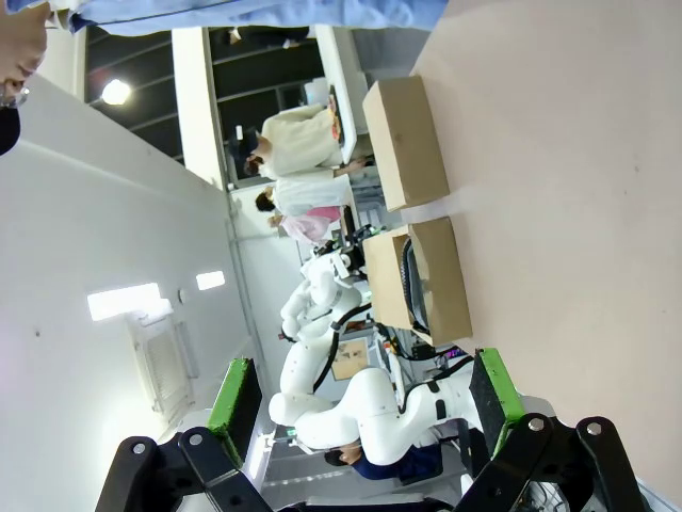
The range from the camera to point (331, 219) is 434 cm.
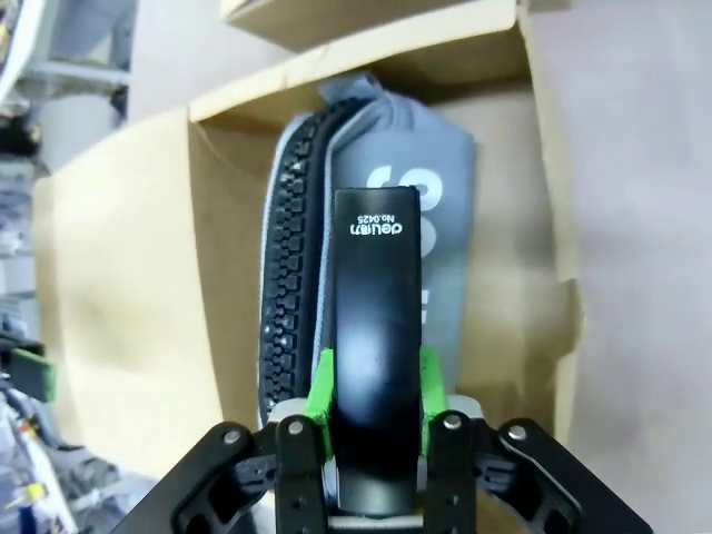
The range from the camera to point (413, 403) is 12 cm.
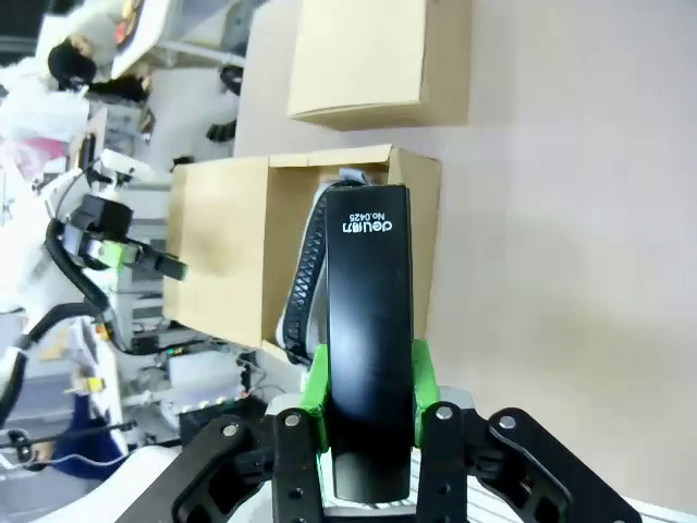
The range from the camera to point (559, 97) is 30 cm.
